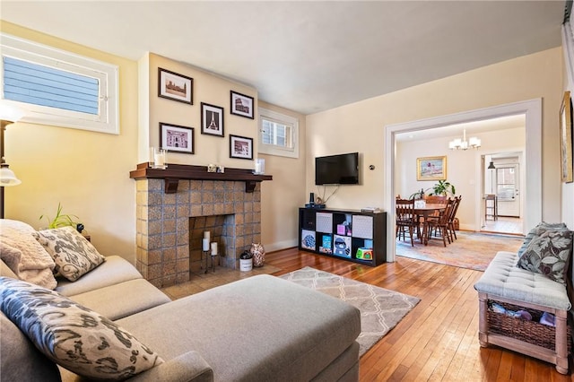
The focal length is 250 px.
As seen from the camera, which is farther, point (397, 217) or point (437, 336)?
point (397, 217)

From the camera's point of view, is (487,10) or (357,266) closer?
(487,10)

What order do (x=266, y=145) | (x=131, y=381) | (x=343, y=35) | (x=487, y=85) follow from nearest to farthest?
(x=131, y=381) → (x=343, y=35) → (x=487, y=85) → (x=266, y=145)

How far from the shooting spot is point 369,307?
2434 mm

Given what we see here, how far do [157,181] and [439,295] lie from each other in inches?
130

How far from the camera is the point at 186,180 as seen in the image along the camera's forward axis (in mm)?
3084

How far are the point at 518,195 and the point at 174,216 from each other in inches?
466

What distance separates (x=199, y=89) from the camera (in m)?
3.25

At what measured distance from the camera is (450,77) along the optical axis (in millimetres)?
3391

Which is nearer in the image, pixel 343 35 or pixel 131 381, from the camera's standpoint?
pixel 131 381

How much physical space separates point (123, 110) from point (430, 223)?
18.4ft

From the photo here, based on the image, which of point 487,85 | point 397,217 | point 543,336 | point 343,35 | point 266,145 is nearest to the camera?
point 543,336

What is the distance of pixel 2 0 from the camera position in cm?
208

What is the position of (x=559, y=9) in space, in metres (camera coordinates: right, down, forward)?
(2.31, -1.54, 2.16)

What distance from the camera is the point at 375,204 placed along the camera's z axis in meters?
4.18

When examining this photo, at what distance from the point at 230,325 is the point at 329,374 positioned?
53 cm

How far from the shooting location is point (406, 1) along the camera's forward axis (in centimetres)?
206

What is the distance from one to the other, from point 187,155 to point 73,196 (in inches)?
48.0

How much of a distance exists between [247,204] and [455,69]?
3.23m

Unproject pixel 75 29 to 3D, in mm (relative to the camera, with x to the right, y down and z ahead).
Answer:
(-2017, -1546, 2430)

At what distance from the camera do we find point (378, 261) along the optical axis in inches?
150

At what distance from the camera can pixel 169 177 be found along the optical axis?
2832 mm

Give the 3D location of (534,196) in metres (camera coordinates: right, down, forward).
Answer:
(2.71, 0.06, 2.78)
